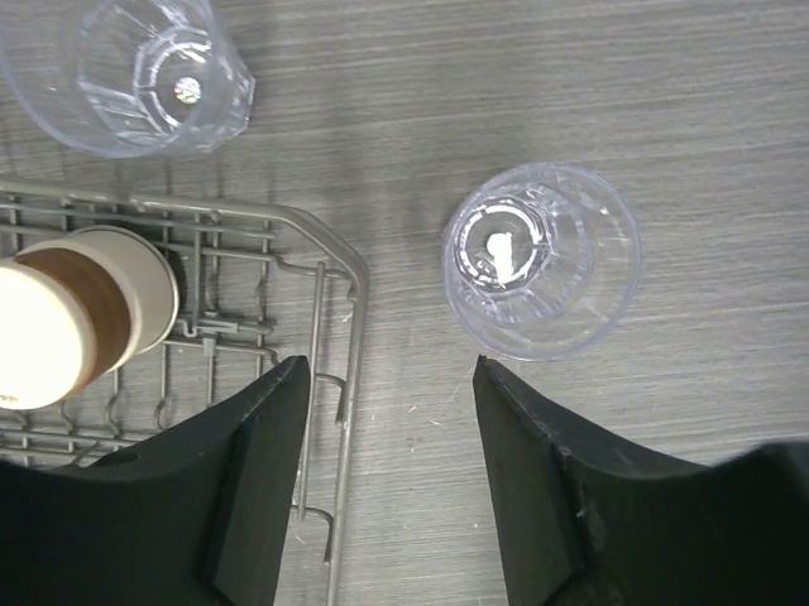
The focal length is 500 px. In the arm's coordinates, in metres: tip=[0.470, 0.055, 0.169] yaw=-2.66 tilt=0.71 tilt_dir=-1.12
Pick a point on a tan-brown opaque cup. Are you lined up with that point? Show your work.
Tan-brown opaque cup: at (89, 297)
Spot straight below the gripper: (388, 297)
Offset right in the image ≈ -0.129 m
Offset up in the image ≈ 0.014 m
Image right, in the arm's axes = (cos(yaw), sin(yaw)) = (cos(-2.66), sin(-2.66)) = (-0.886, -0.463)
Image up, in the arm's axes = (-sin(yaw), cos(yaw)) = (0.463, -0.886)
Move = offset right × image right + offset up × image up = -0.129 × (-0.886, -0.463) + 0.014 × (0.463, -0.886) = (0.121, 0.047) m
Target = tip + move = (0.470, 0.055) + (0.121, 0.047) = (0.591, 0.102) m
Length of the move = √(0.121² + 0.047²) = 0.130 m
Lined up (within 0.02 m)? 0.130 ≥ 0.02, so no
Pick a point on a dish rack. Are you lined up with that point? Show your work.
Dish rack: at (204, 234)
Spot straight below the gripper: (388, 297)
Offset right in the image ≈ -0.107 m
Offset up in the image ≈ 0.039 m
Image right, in the arm's axes = (cos(yaw), sin(yaw)) = (cos(-2.66), sin(-2.66)) = (-0.886, -0.463)
Image up, in the arm's axes = (-sin(yaw), cos(yaw)) = (0.463, -0.886)
Move = offset right × image right + offset up × image up = -0.107 × (-0.886, -0.463) + 0.039 × (0.463, -0.886) = (0.113, 0.015) m
Target = tip + move = (0.470, 0.055) + (0.113, 0.015) = (0.583, 0.070) m
Length of the move = √(0.113² + 0.015²) = 0.114 m
Lined up (within 0.02 m)? 0.114 ≥ 0.02, so no
